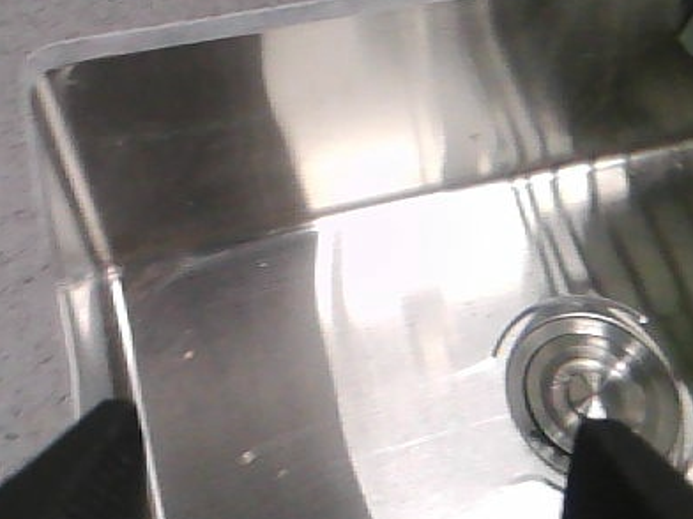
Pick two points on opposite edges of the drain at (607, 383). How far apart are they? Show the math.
Actual size ≈ 11.0 cm
Endpoints: (505, 386), (678, 381)
Apparent size = √((678 - 505)² + (386 - 381)²) = 173 px
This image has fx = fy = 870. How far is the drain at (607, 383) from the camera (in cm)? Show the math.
Distance from the camera = focal length · actual size / apparent size = 870 · 11.0 / 173 = 55.3 cm
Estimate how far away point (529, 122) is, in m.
0.554
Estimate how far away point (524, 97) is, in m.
0.526
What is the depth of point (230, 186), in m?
0.517
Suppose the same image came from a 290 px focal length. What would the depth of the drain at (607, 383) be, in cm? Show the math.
Distance from the camera = focal length · actual size / apparent size = 290 · 11.0 / 173 = 18.4 cm
